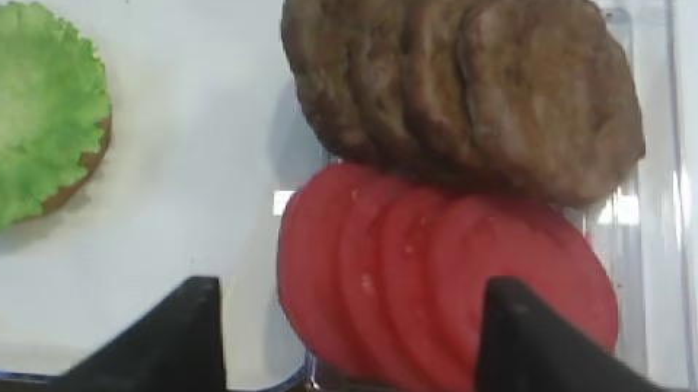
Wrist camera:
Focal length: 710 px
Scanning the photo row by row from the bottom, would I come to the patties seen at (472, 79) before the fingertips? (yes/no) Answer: no
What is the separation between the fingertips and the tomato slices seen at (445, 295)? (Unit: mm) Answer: 134 mm
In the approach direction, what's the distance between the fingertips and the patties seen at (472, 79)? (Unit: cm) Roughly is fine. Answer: 15 cm
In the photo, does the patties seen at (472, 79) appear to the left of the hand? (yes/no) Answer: no
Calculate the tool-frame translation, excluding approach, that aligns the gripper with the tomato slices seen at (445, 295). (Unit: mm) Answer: right: 33 mm, down: 61 mm
